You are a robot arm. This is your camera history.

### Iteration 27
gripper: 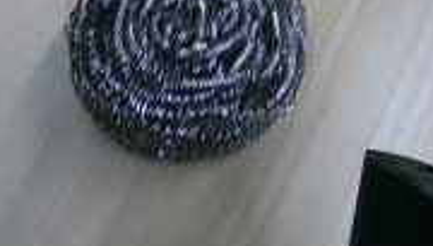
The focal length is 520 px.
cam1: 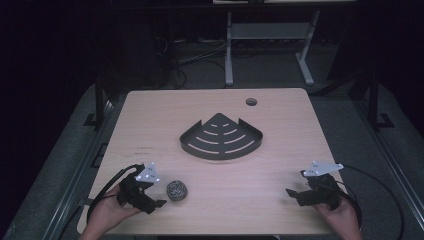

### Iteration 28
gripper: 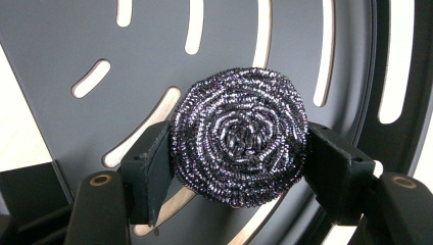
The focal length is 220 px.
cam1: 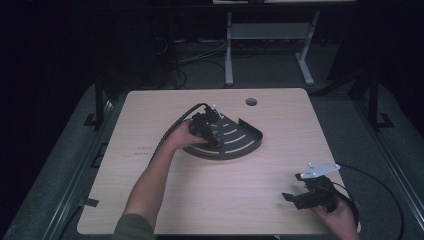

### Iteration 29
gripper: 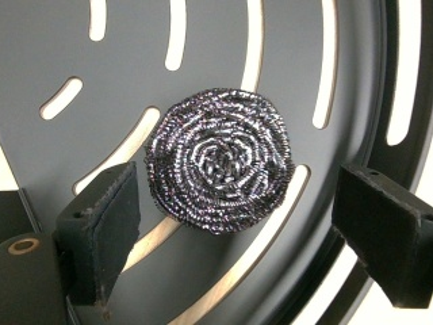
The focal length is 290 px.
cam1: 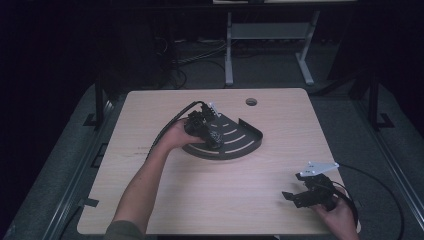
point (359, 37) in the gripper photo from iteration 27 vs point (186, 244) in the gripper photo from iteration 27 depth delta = 0.02m
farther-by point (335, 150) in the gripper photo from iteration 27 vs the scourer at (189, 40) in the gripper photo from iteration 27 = 0.04m
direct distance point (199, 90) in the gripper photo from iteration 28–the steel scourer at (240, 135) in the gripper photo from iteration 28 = 0.02m
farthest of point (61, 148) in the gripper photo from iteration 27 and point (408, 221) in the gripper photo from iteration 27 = point (61, 148) in the gripper photo from iteration 27
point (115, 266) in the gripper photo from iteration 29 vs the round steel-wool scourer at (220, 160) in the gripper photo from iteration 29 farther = the round steel-wool scourer at (220, 160) in the gripper photo from iteration 29
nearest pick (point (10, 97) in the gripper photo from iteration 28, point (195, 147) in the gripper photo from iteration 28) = point (195, 147) in the gripper photo from iteration 28
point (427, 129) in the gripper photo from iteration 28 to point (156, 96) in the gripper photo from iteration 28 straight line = 0.13m
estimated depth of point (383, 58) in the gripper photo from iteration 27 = 0.17m
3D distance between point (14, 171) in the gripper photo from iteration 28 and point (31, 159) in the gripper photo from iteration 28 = 0.03m
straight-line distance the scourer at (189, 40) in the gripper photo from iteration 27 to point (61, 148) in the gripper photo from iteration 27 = 0.06m
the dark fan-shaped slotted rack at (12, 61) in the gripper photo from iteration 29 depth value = 0.14m
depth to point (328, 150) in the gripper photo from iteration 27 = 0.16m
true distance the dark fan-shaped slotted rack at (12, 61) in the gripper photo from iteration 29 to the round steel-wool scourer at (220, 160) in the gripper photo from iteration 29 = 0.12m
